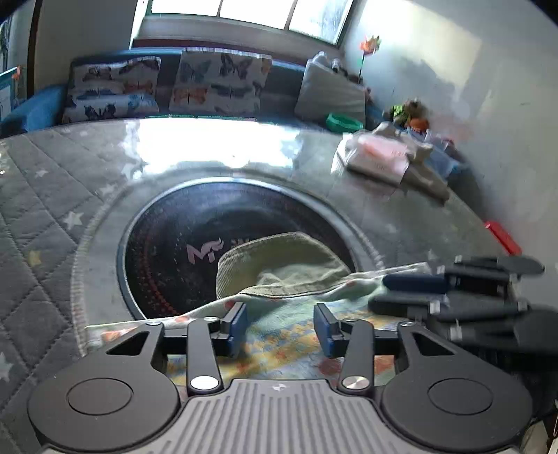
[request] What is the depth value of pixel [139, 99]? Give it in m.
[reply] 1.171
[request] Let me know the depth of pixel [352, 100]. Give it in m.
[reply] 1.762
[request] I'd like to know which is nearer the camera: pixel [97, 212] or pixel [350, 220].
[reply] pixel [97, 212]
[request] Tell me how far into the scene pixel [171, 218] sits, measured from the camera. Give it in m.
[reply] 0.246
